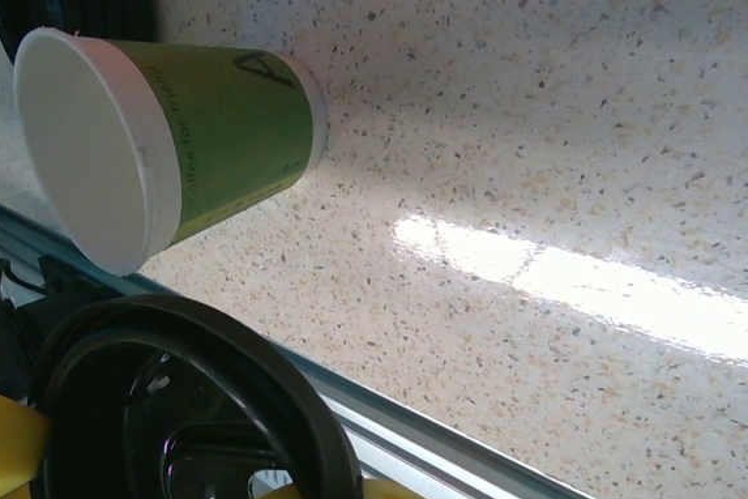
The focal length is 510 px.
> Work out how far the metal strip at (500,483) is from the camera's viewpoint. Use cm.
26.4
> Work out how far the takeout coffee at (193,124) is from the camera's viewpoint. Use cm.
17.9
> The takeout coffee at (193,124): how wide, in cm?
8.0
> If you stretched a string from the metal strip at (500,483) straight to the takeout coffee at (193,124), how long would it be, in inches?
8.8
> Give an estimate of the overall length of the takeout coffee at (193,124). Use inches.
4.7
